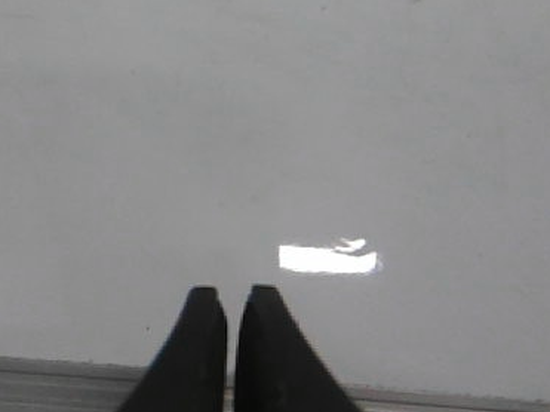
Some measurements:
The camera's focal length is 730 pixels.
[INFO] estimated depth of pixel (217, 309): 104 millimeters.
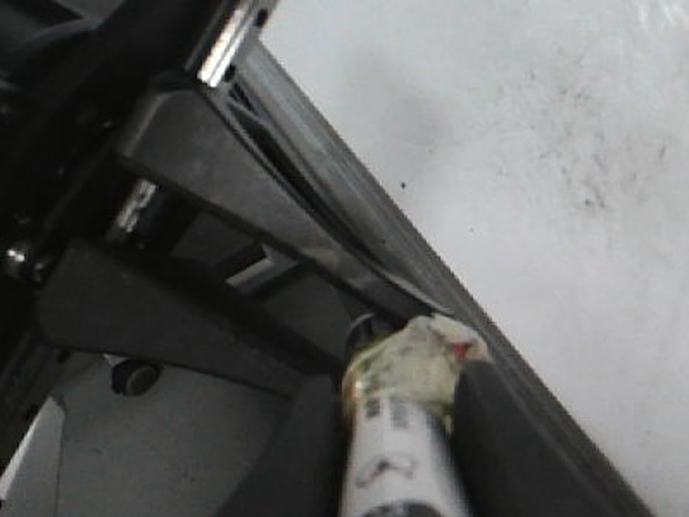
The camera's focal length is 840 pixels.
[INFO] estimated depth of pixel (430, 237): 295 millimeters.
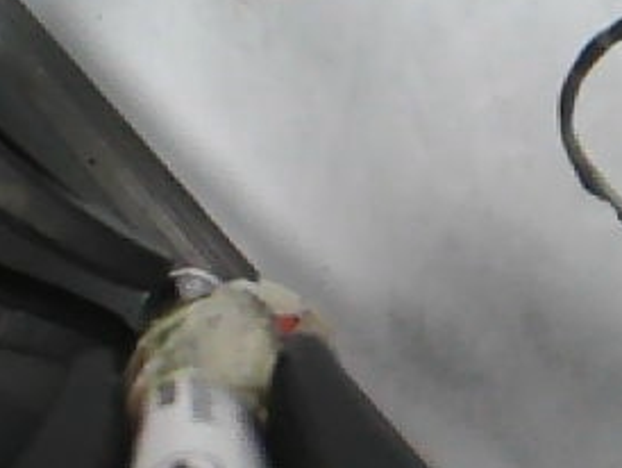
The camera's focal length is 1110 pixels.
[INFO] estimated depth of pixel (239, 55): 244 millimeters.
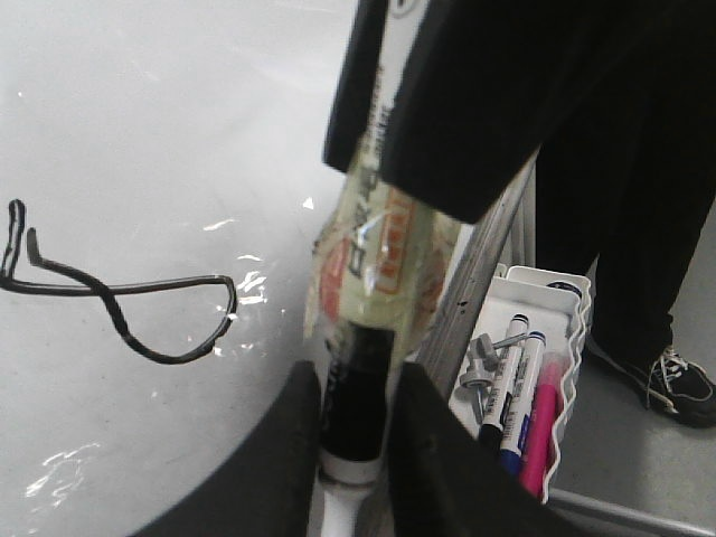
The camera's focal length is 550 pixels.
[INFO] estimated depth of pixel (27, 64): 198 millimeters.
